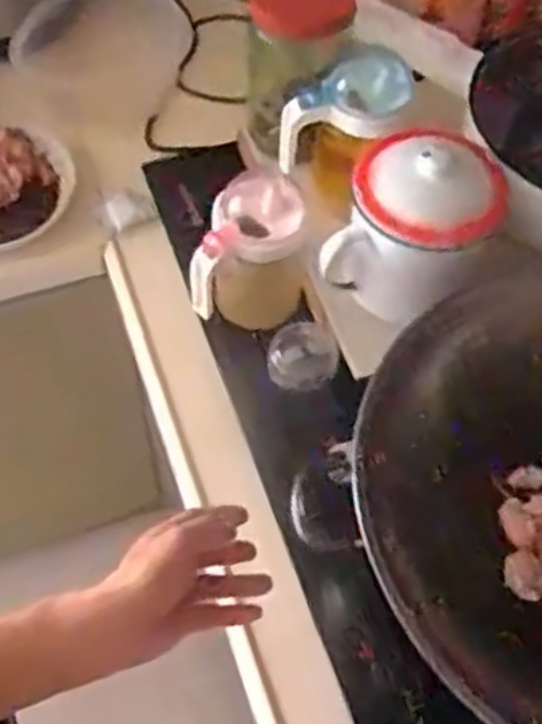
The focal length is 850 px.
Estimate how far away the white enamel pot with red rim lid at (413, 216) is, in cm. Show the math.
Edges: (472, 140), (355, 302)
Physical size ≈ 16.6 cm
Size in the image = √((472 − 355)² + (302 − 140)²) = 200 px
Distance from the camera = focal length × physical size ÷ size in the image = 850 × 16.6 ÷ 200 = 70.6 cm
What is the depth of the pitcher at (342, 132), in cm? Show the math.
Edges: (380, 46), (291, 176)
Physical size ≈ 14.0 cm
Size in the image = √((380 − 291)² + (176 − 46)²) = 158 px
Distance from the camera = focal length × physical size ÷ size in the image = 850 × 14.0 ÷ 158 = 75.3 cm
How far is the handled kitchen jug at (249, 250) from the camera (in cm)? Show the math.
Edges: (250, 169), (251, 332)
Physical size ≈ 14.2 cm
Size in the image = √((251 − 250)² + (332 − 169)²) = 163 px
Distance from the camera = focal length × physical size ÷ size in the image = 850 × 14.2 ÷ 163 = 74.0 cm
